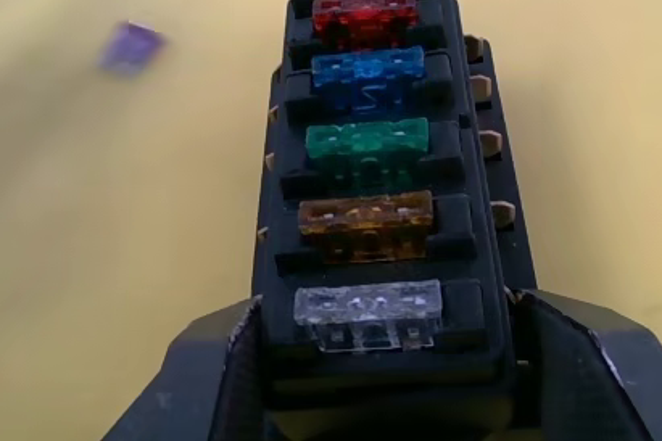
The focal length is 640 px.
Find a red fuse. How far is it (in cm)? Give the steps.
Position in the image: (376, 21)
Edge pixels: (313, 25), (417, 18)
Span in the image = √((417 - 313)² + (25 - 18)²) = 104 px
Real span ≈ 2.0 cm
Distance from the camera = focal length × real span / span in the image = 640 × 2.0 / 104 = 12.3 cm
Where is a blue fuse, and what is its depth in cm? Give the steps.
Position in the image: (361, 82)
Edge pixels: (313, 86), (422, 77)
Span in the image = √((422 - 313)² + (86 - 77)²) = 109 px
Real span ≈ 1.9 cm
Distance from the camera = focal length × real span / span in the image = 640 × 1.9 / 109 = 11.2 cm
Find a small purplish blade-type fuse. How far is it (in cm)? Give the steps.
Position in the image: (379, 316)
Edge pixels: (297, 321), (440, 314)
Span in the image = √((440 - 297)² + (321 - 314)²) = 143 px
Real span ≈ 2.0 cm
Distance from the camera = focal length × real span / span in the image = 640 × 2.0 / 143 = 9.0 cm
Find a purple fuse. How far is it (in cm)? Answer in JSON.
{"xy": [132, 47], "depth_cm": 19.6}
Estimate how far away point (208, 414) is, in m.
0.066
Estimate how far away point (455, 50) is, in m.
0.122
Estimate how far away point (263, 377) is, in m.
0.093
